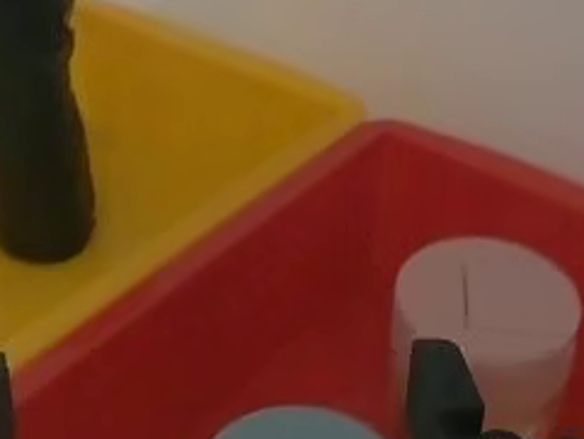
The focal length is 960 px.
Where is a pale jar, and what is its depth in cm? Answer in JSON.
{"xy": [485, 318], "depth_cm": 25.6}
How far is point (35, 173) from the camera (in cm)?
38.1
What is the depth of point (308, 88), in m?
0.39
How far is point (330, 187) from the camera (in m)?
0.34
